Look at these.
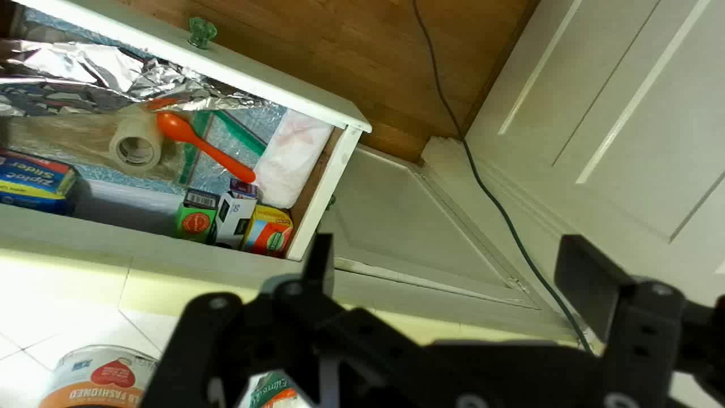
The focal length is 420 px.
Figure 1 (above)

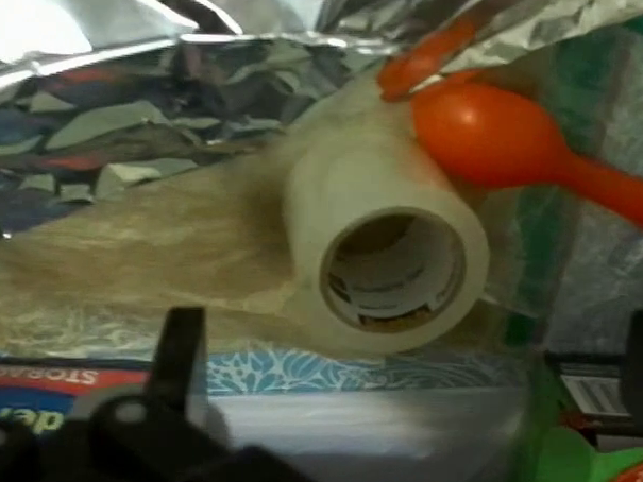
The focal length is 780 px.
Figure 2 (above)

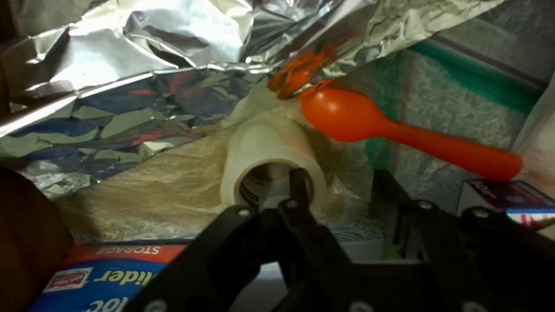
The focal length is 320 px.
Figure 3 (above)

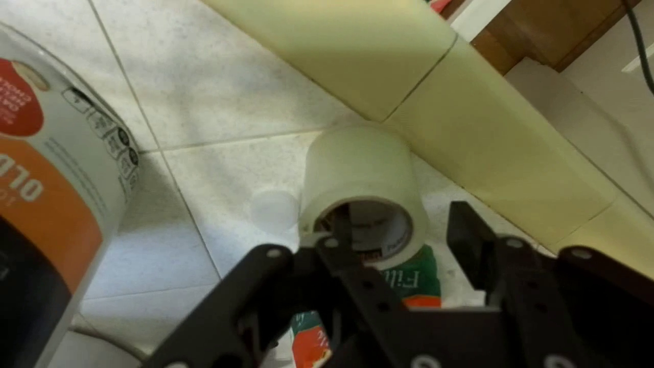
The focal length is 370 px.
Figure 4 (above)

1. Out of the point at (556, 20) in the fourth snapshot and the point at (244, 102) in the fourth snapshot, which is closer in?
point at (244, 102) in the fourth snapshot
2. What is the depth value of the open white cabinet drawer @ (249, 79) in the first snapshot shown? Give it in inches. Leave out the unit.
19.1
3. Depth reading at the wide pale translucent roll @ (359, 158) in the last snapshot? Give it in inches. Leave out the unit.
6.4
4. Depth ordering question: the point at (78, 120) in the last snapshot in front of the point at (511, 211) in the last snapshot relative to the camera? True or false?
True.
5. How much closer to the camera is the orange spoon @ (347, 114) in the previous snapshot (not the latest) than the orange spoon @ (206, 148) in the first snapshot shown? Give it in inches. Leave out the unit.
15.6
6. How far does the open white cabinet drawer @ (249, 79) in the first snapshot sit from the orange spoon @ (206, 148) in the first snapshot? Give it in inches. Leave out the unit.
6.1
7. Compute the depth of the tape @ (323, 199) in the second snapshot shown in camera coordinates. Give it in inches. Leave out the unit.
9.3
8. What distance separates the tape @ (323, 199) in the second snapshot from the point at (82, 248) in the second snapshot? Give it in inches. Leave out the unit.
3.5
